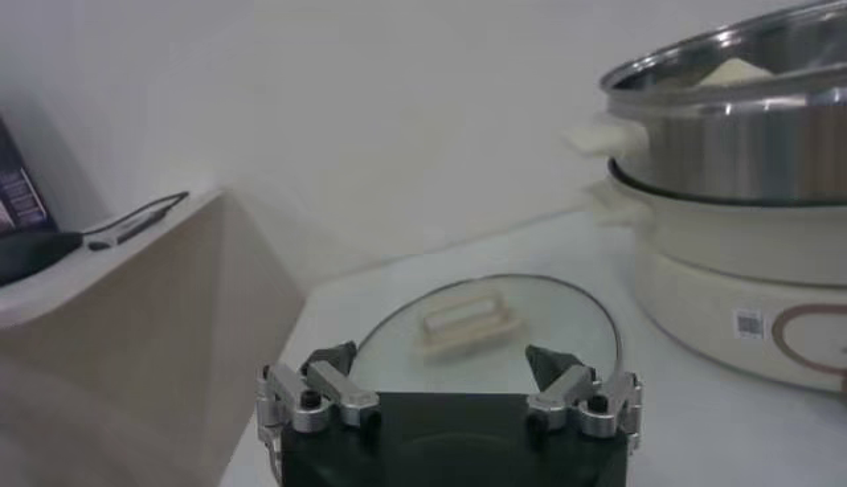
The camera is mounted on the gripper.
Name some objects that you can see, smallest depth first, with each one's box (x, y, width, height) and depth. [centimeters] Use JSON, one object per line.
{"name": "stainless steel steamer pot", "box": [596, 1, 251, 205], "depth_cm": 23.6}
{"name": "white electric cooker", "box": [568, 0, 279, 392], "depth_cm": 25.8}
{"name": "glass pot lid", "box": [349, 274, 272, 119], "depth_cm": 42.9}
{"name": "black computer mouse", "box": [0, 232, 83, 54], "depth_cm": 46.5}

